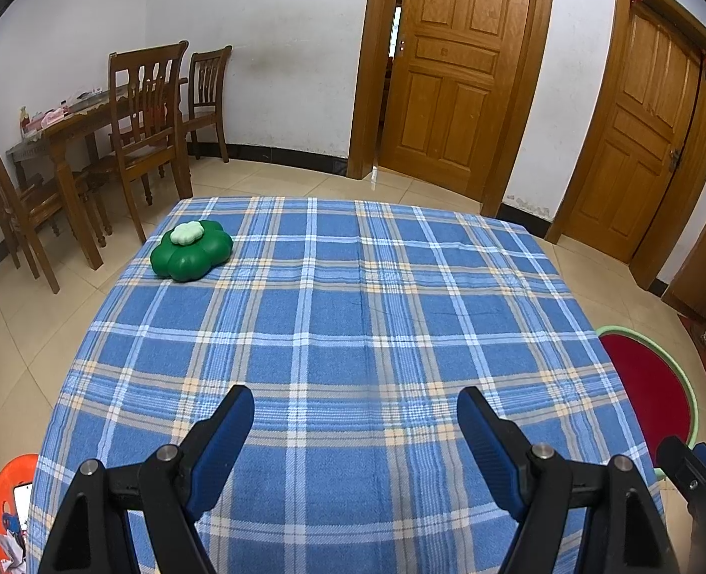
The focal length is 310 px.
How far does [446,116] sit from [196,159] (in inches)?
75.11

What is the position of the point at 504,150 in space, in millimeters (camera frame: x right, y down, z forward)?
(841, -780, 1452)

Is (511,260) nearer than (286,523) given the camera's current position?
No

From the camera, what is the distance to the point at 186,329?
0.800ft

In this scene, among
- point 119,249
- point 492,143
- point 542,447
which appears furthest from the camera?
point 492,143

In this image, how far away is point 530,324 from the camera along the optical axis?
28.3cm

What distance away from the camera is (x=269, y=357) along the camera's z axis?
233mm

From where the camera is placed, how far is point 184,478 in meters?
0.058

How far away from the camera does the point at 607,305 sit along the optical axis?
1239mm

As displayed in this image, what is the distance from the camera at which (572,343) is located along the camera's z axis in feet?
0.880

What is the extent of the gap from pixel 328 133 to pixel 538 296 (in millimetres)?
1814

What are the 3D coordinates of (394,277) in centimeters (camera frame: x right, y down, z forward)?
(4.3, -1.0, 32.0)

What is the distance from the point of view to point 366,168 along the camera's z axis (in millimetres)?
1941

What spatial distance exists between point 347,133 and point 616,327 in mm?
1797

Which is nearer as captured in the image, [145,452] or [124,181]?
[145,452]

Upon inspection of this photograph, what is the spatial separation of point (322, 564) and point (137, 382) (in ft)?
0.637

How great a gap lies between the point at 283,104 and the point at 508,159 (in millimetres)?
1436

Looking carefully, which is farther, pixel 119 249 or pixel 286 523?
pixel 119 249

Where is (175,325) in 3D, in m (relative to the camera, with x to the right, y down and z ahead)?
(-0.162, 0.033, 0.244)

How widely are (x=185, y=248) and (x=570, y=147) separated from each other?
72.45 inches

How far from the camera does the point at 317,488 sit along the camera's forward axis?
16.0 cm

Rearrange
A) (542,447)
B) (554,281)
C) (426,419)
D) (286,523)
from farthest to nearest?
(554,281) → (426,419) → (286,523) → (542,447)

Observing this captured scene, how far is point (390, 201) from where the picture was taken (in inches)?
67.55
